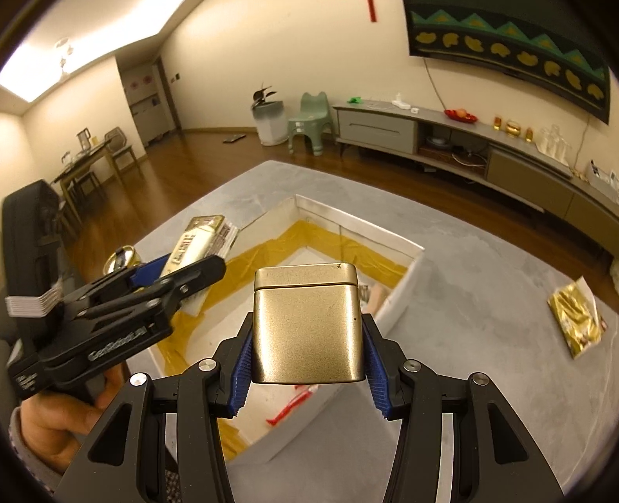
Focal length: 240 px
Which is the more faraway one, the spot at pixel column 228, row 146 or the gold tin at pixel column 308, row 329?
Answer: The more distant is the spot at pixel column 228, row 146.
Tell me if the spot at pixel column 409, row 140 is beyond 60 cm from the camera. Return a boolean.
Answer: True
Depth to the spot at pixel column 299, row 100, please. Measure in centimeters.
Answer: I'd estimate 206.4 cm.
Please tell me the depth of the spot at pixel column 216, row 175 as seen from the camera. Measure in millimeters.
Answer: 2019 mm.
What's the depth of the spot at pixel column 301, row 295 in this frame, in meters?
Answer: Somewhere near 0.101 m.
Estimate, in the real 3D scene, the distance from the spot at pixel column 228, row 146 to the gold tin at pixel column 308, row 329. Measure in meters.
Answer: Around 3.034 m.
